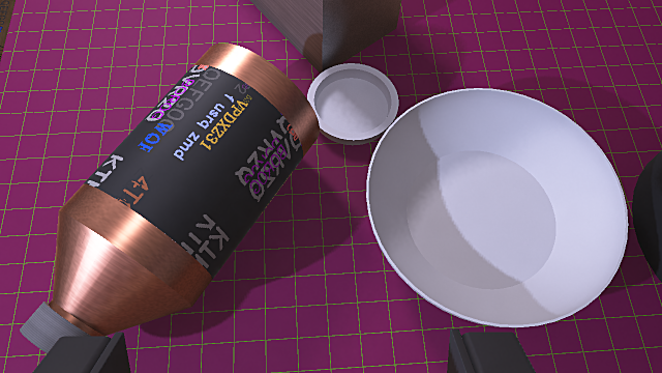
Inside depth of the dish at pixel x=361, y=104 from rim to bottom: 0.7 centimeters
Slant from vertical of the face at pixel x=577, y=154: 35°
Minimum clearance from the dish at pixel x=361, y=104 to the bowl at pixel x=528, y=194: 1.5 centimeters
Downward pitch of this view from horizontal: 65°
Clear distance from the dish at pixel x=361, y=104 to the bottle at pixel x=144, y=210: 1.4 centimeters
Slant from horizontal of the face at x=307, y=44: 90°
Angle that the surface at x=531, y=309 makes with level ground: 45°
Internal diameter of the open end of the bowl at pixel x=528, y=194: 12.0 centimeters
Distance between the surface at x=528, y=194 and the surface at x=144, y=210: 19.0 centimeters
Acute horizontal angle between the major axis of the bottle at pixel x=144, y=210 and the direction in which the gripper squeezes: 57°
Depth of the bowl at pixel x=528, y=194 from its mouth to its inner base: 2.6 centimeters
